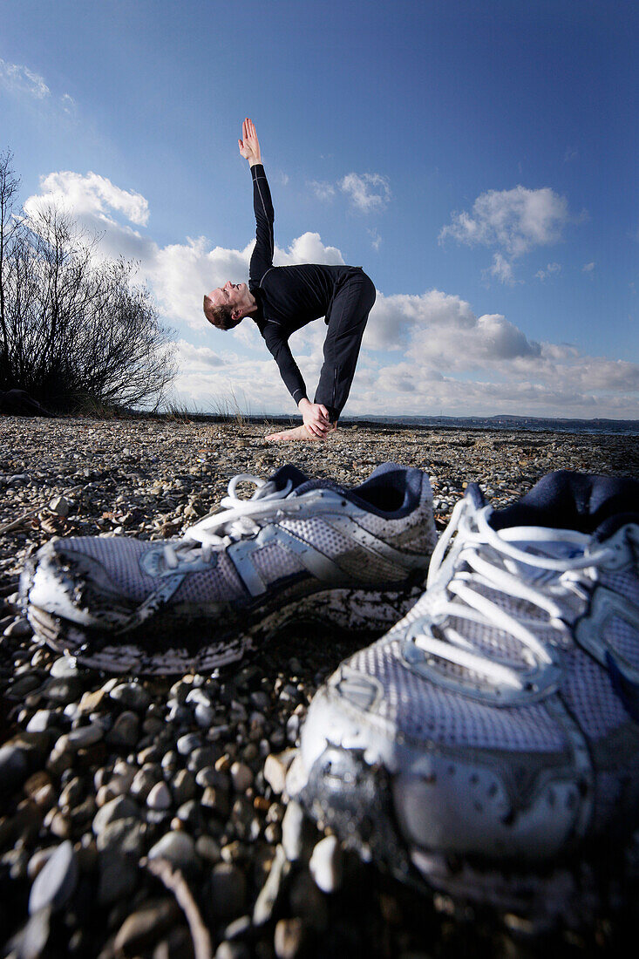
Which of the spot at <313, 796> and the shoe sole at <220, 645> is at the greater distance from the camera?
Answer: the shoe sole at <220, 645>
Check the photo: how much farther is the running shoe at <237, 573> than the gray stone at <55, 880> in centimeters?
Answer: roughly 14.2 cm
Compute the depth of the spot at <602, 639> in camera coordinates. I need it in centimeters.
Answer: roughly 26.6 cm
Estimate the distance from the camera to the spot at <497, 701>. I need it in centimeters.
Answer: roughly 23.2 cm
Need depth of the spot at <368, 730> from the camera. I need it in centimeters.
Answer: roughly 21.4 cm
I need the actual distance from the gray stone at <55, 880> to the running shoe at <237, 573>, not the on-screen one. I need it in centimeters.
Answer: roughly 18.2 cm
